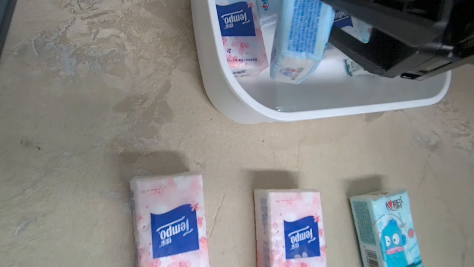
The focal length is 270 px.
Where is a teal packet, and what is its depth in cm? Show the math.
Location: (385, 238)
Opposite edges: (359, 243), (415, 232)
Apparent span = sqrt((415 - 359)^2 + (243 - 232)^2) = 57 px
Physical span: about 5.1 cm
Depth = focal length * physical span / apparent span = 270 * 5.1 / 57 = 24.2 cm
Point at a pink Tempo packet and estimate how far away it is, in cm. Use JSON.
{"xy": [238, 26], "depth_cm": 22.4}
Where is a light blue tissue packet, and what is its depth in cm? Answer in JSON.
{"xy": [299, 26], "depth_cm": 17.1}
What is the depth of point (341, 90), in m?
0.282
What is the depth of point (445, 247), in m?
0.298
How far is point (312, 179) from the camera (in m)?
0.258
